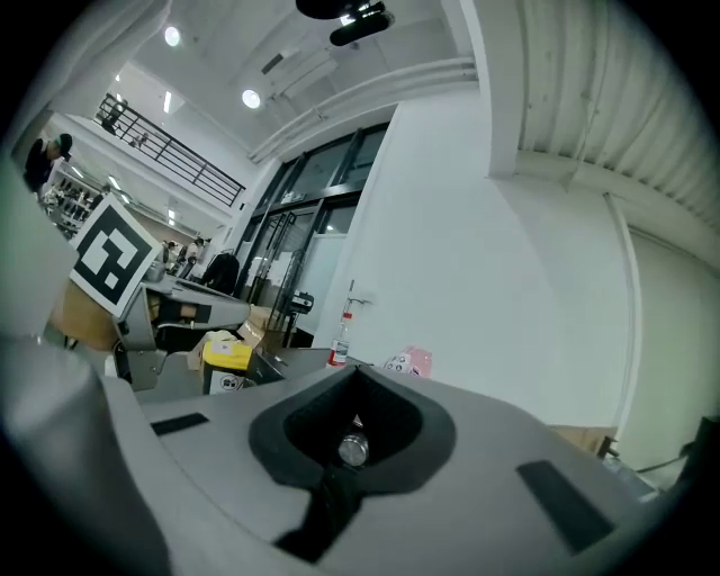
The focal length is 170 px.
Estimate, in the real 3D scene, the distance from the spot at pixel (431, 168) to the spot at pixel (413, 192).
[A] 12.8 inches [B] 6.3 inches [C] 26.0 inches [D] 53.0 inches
A
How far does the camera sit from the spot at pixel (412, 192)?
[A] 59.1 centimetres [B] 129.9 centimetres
B
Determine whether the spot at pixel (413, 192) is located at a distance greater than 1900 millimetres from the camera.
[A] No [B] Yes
A
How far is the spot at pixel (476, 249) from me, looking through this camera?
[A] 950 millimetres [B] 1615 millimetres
A
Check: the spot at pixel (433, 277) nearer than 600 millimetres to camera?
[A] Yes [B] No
B
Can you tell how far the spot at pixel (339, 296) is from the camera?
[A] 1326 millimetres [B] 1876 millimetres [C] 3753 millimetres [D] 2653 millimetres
A
